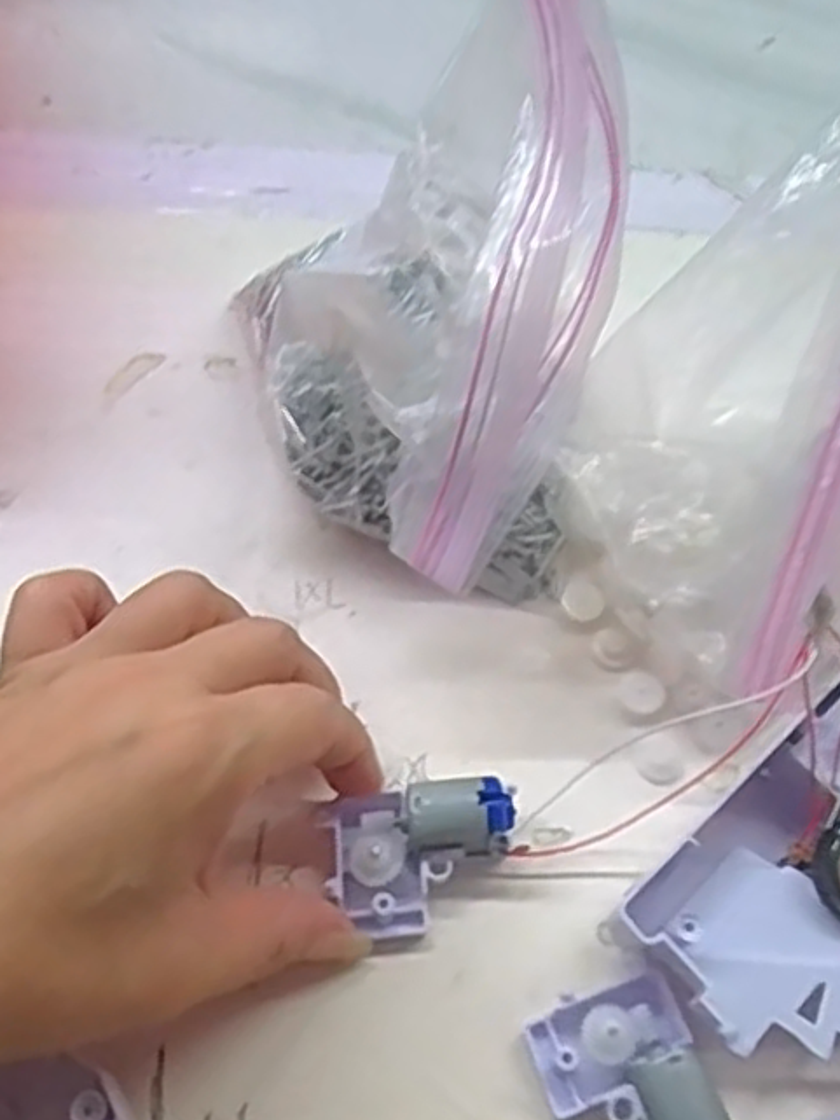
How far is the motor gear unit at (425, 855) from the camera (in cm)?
26.7
